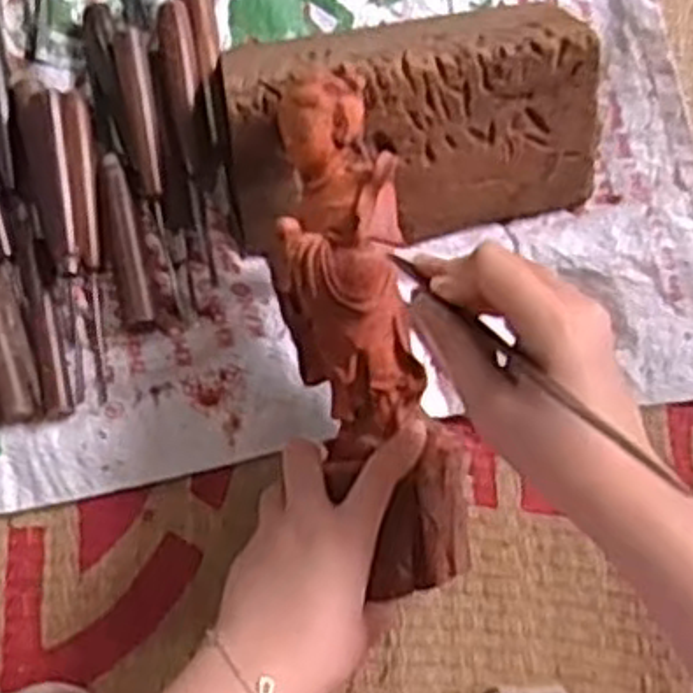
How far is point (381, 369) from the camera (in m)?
0.50
